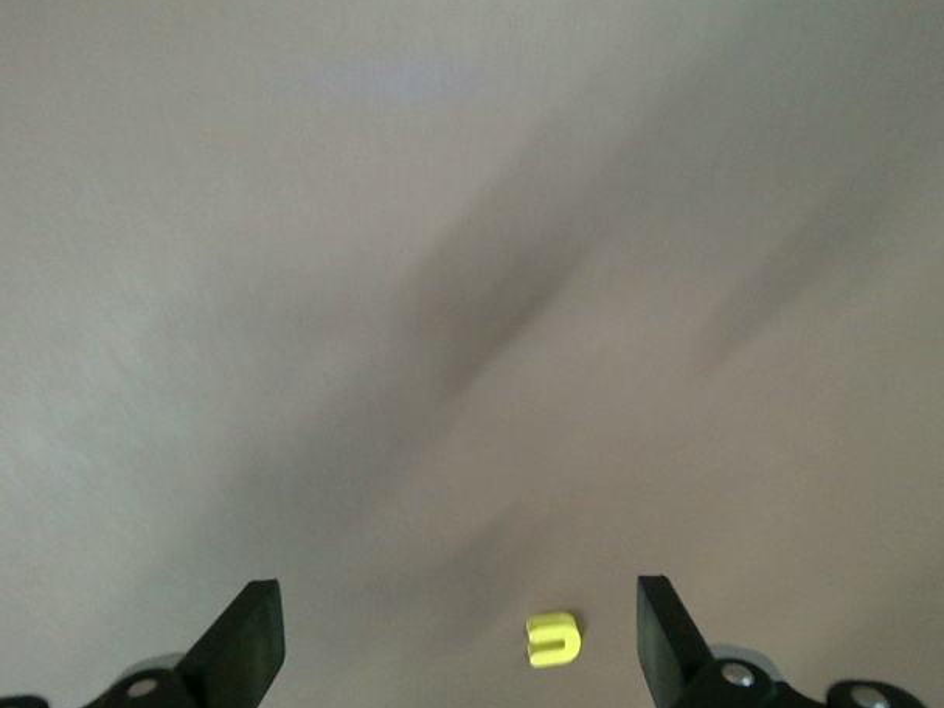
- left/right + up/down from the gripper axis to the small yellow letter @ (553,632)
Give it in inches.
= right by 1.4; down by 2.9
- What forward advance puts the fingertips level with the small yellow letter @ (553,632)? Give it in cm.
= 10.0
